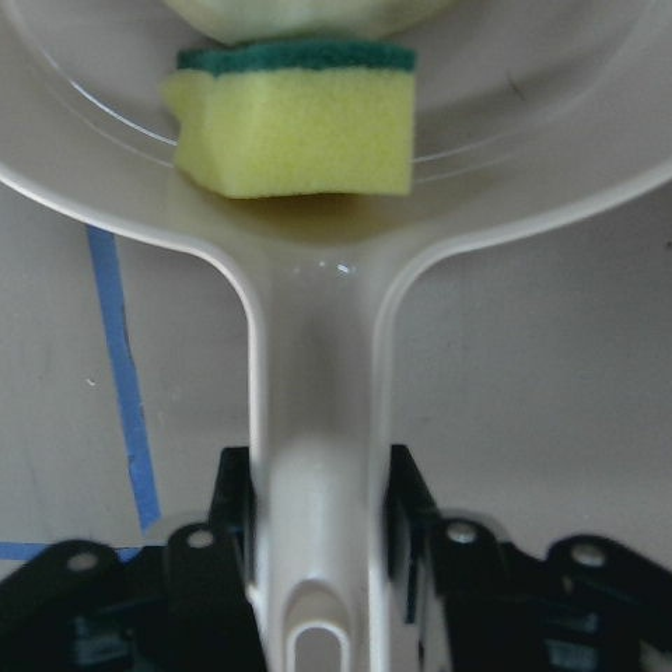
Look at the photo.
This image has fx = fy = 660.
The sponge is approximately 4 cm in width.
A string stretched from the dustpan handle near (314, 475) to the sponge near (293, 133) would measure 8 cm.
